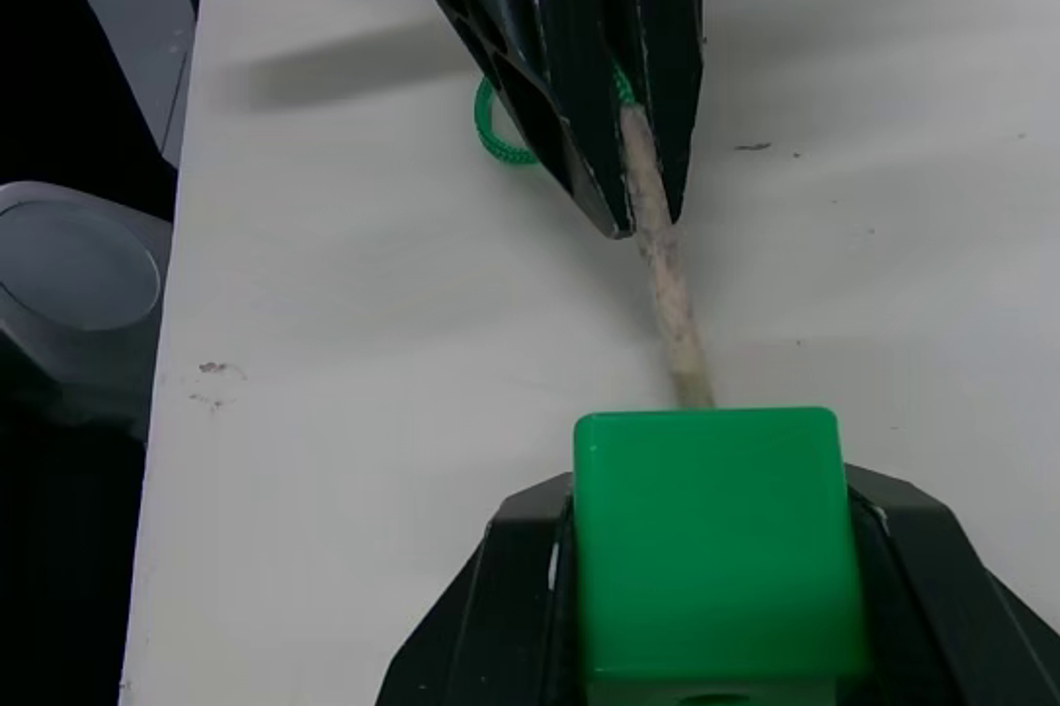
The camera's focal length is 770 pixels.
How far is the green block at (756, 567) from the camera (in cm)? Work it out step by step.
Physical size ≈ 2.7 cm
Opposite edges: (579, 574), (858, 564)
Size in pixels = √((858 - 579)² + (574 - 564)²) = 279 px
Distance = focal length × physical size / size in pixels = 770 × 2.7 / 279 = 7.5 cm
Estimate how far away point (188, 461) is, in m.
0.111
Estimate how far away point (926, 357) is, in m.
0.109
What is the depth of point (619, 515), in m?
0.075
